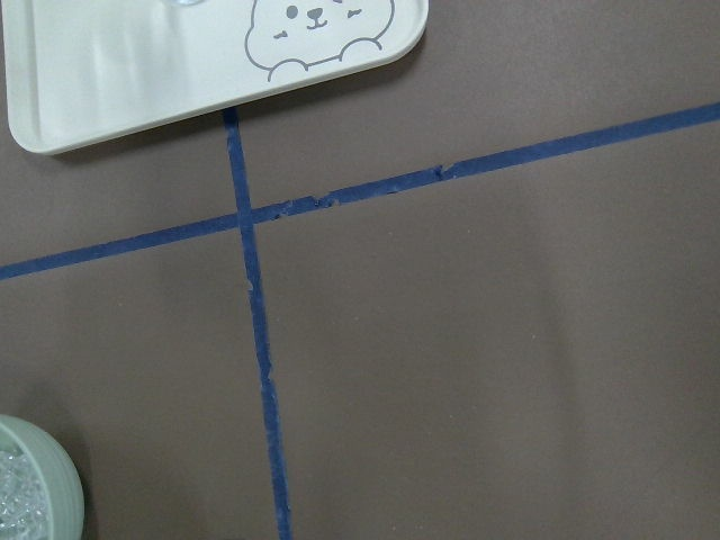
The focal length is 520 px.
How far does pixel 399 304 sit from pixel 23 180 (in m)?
0.298

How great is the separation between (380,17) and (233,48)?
0.104 m

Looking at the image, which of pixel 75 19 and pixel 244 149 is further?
pixel 75 19

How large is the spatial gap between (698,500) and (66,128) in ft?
1.528

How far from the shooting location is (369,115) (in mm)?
334

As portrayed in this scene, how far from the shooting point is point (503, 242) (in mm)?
308

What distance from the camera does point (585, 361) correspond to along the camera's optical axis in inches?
11.50

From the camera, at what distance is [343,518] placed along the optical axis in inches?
12.24

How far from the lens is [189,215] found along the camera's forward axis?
0.354 metres

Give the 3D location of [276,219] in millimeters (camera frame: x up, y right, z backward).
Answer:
(32, -56, -340)

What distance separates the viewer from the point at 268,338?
33.3 cm

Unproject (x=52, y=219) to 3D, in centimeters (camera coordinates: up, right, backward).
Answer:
(3.5, -22.5, -37.8)

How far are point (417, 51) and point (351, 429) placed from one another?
0.790 ft

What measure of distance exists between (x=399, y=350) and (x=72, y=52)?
328mm

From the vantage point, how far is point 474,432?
301mm

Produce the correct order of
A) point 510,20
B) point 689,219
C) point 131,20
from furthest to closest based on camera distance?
point 131,20, point 510,20, point 689,219

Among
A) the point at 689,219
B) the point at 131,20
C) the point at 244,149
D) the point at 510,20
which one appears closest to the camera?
the point at 689,219

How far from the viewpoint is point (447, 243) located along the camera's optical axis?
1.034ft

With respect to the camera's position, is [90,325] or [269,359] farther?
[90,325]

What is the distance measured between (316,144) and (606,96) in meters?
0.178

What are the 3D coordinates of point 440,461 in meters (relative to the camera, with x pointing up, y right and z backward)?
(-0.113, 0.046, -0.303)

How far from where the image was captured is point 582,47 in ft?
1.019

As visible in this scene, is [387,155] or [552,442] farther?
[387,155]
